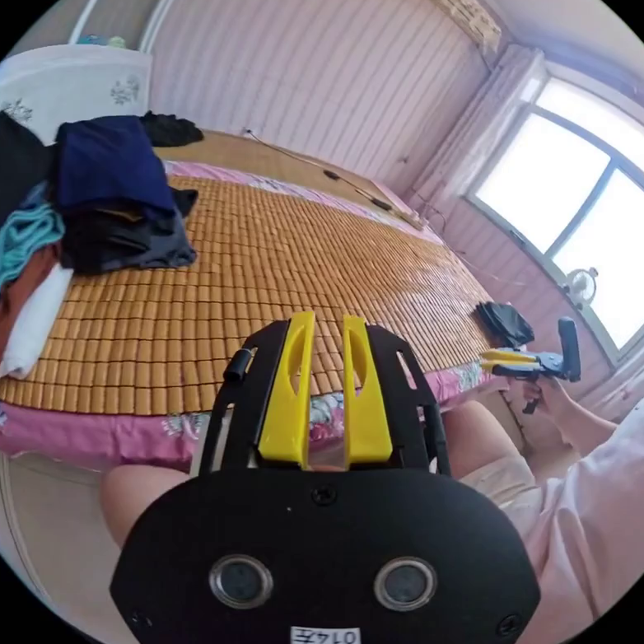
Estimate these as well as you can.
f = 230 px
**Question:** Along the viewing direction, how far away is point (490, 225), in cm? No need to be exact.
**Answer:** 168

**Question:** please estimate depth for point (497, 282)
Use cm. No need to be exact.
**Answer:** 167

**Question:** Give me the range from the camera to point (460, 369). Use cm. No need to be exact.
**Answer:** 67

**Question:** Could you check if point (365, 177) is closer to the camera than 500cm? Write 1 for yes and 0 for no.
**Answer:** 1

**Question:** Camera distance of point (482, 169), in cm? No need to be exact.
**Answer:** 172

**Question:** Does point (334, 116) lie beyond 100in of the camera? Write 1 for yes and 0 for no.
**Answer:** 0

